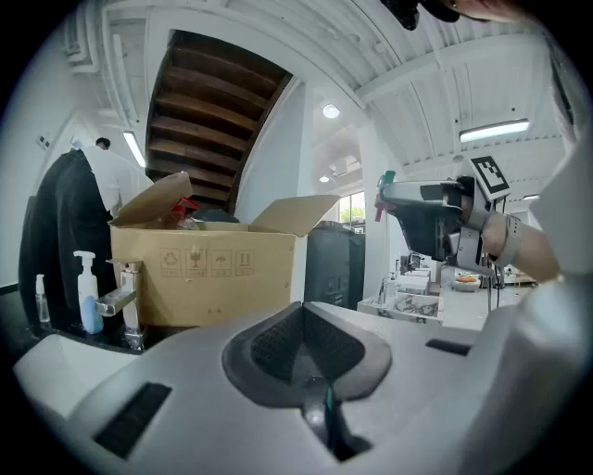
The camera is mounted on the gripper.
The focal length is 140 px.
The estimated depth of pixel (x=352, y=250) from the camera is 137 centimetres.
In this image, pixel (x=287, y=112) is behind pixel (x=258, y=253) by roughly 74 centimetres.
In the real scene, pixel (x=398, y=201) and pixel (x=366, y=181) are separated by 140 centimetres, point to point.
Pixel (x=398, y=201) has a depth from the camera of 15 centimetres.
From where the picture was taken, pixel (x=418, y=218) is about 18 centimetres away.
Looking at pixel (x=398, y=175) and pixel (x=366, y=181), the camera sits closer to pixel (x=366, y=181).
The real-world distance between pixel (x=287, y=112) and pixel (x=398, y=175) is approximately 216 centimetres.
